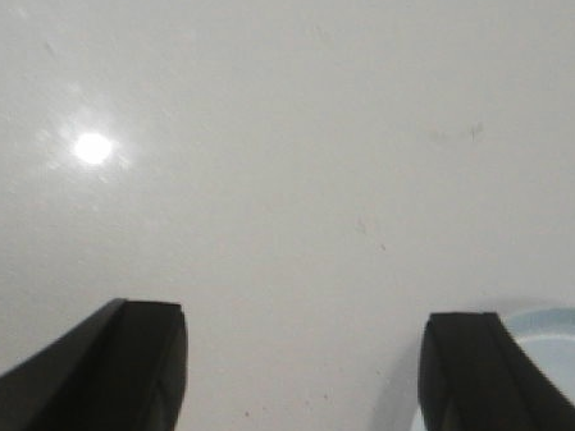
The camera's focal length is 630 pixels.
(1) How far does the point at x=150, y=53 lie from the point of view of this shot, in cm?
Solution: 37.0 cm
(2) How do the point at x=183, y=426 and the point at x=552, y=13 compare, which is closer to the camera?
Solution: The point at x=183, y=426
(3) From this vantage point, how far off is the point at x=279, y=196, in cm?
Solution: 35.3 cm
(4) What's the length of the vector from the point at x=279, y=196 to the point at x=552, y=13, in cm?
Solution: 20.4 cm
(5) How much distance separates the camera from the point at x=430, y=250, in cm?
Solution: 34.8 cm
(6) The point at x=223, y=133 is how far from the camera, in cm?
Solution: 36.0 cm
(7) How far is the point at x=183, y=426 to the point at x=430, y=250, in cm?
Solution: 16.1 cm
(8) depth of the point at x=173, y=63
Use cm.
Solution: 36.8 cm
